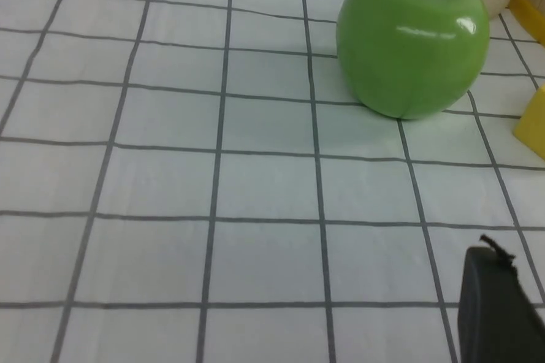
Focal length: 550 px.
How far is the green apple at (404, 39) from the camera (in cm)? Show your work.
Physical size ≈ 7.5 cm
Edges: (338, 18), (482, 65)
Size in the image = √((482 - 338)² + (65 - 18)²) = 151 px
Depth = focal length · physical size / size in the image = 550 · 7.5 / 151 = 27.3 cm
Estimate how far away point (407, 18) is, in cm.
25.6
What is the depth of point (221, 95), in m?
0.287
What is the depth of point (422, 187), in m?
0.271
